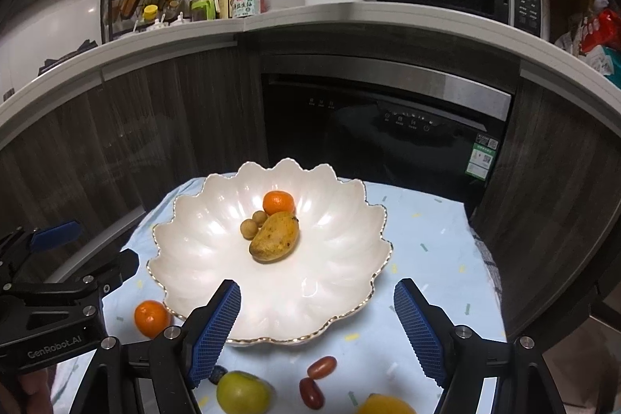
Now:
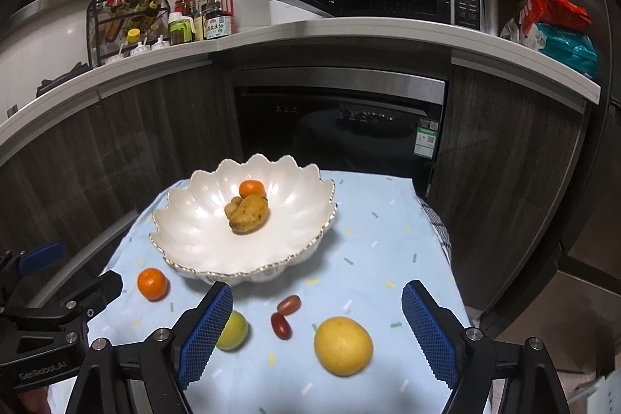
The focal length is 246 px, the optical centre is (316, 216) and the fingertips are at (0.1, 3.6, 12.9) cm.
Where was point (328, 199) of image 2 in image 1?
[378, 231]
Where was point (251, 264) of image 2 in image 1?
[277, 311]
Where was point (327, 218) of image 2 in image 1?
[378, 261]
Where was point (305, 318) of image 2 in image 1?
[341, 383]
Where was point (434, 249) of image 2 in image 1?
[489, 298]
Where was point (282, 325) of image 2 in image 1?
[312, 393]
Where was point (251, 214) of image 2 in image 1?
[277, 241]
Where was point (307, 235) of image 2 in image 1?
[349, 274]
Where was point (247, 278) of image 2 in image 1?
[274, 343]
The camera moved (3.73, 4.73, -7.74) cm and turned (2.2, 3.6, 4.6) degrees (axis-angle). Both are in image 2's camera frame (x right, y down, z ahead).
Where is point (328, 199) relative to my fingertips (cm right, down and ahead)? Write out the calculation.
In image 1: (378, 231)
Lens distortion: small
Corrected for the turn = (378, 231) rotated by (-2.2, -3.6, -4.6) degrees = (363, 236)
Shift in y = 236 - 199 = 37 px
Pixels from centre = 236 - 216 = 20 px
Depth = (focal length · move down - pixels from centre · move ahead) / shift = (246 · 4.73 - 20 · (-7.74)) / 37 = (1163.58 - (-154.8)) / 37 = 1318.38 / 37 = 35.6 cm
Right of the camera = (x - centre x) · depth / focal length = (328 - 316) · 35.6 / 246 = 1.7 cm
Down from the camera = (y - centre y) · depth / focal length = (199 - 216) · 35.6 / 246 = -2.5 cm
Offset = (right, down, depth) - fingertips = (1.7, -2.5, 35.6) - (0.1, 3.6, 12.9) = (1.6, -6.1, 22.7) cm
Is that point where the fingertips would close? no
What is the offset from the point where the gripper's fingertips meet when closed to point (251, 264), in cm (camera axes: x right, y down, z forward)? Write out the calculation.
In image 1: (277, 311)
Lens distortion: small
Corrected for the turn = (277, 311) rotated by (-2.2, -3.6, -4.6) degrees = (269, 327)
Shift in y = 327 - 264 = 63 px
Pixels from centre = 327 - 216 = 111 px
Depth = (focal length · move down - pixels from centre · move ahead) / shift = (246 · 4.73 - 111 · (-7.74)) / 63 = (1163.58 - (-859.14)) / 63 = 2022.72 / 63 = 32.1 cm
Right of the camera ≈ -8.8 cm
Down from the camera ≈ 6.5 cm
Offset = (right, down, depth) - fingertips = (-8.8, 6.5, 32.1) - (0.1, 3.6, 12.9) = (-8.9, 2.9, 19.2) cm
Is that point where the fingertips would close? no
